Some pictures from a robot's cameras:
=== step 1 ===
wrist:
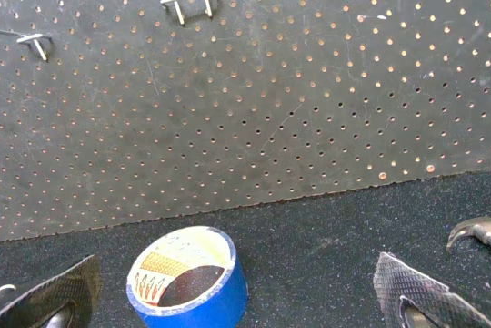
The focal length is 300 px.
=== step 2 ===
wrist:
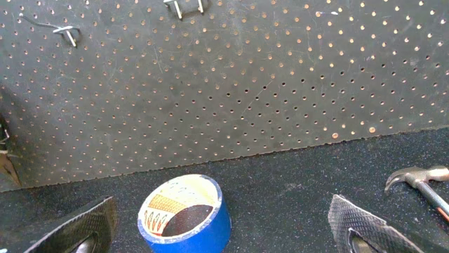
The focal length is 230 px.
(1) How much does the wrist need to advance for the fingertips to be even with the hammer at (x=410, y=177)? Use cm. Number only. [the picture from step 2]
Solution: 12.5
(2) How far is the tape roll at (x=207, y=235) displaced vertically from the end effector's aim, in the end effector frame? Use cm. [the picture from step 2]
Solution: down: 12.7
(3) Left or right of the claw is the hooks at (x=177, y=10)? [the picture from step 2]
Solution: left
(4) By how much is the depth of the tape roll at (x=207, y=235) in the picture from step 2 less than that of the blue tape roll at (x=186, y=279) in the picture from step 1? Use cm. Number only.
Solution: 6.5
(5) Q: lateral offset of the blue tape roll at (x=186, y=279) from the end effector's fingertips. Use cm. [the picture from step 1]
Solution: left: 5.2
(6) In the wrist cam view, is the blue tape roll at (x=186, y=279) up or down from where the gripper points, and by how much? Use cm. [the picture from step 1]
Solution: down: 16.1
